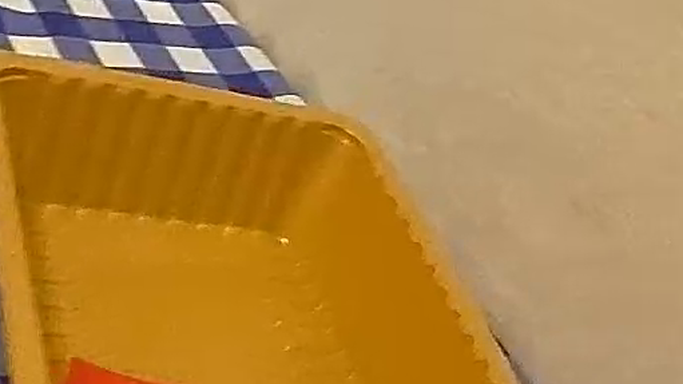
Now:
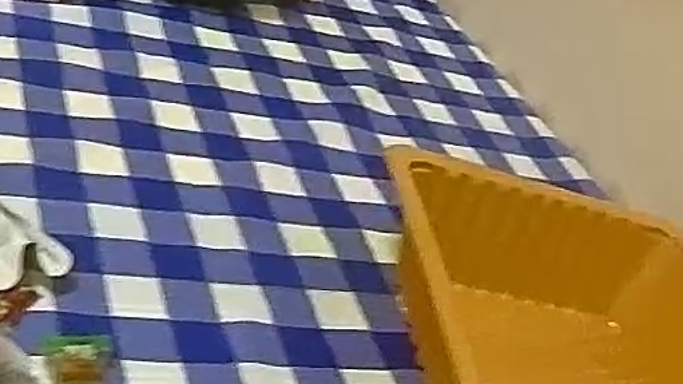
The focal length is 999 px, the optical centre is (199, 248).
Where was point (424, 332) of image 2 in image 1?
[2, 276]
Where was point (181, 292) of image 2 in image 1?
out of view
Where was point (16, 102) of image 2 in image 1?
out of view
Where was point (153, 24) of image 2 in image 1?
out of view
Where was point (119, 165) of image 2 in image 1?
out of view
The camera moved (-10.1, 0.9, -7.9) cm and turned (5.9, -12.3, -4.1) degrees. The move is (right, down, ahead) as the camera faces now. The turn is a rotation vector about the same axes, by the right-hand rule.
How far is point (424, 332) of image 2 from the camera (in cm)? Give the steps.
Same point in image 1: (2, 276)
Lens distortion: small
With the camera's turn undone = (2, 276) rotated by (-5.9, 12.3, 4.1) degrees = (213, 372)
Disparity in x = 213 - 424 = -211 px
Pixels from centre = 213 - 199 = 14 px
Depth = (focal length × move right - pixels from centre × move ahead) / disparity = (999 × (-10.1) - 14 × (-7.9)) / (-211) = (-10089.9 - (-110.6)) / (-211) = -9979.3 / (-211) = 47.3 cm
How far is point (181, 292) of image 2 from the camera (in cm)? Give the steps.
Same point in image 1: out of view, so can't triangulate
Depth ≈ 48.5 cm
